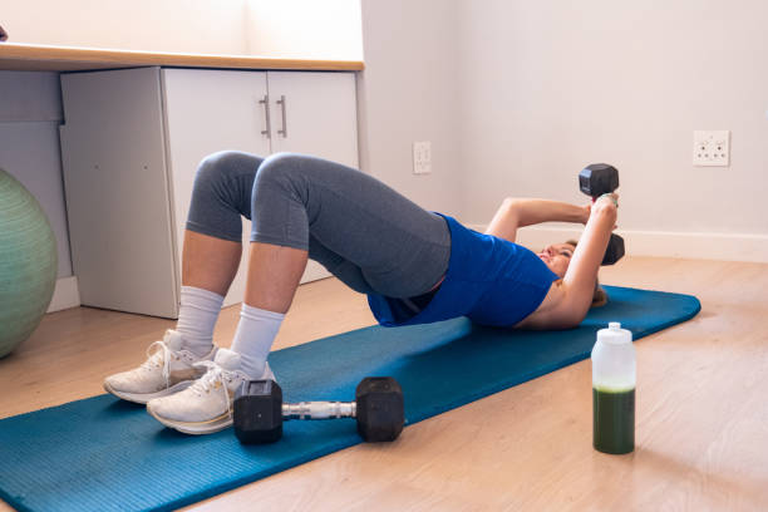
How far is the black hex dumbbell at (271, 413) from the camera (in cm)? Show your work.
Edge pixels: (233, 412), (405, 408)
True span ≈ 27.4 cm
Span in the image = √((405 − 233)² + (412 − 408)²) = 172 px
Focal length ≈ 800 px
Depth = focal length × true span / span in the image = 800 × 27.4 / 172 = 127.4 cm
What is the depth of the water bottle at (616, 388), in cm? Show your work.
Edge pixels: (612, 321), (615, 454)
True span ≈ 19.7 cm
Span in the image = √((615 − 612)² + (454 − 321)²) = 133 px
Depth = focal length × true span / span in the image = 800 × 19.7 / 133 = 118.5 cm
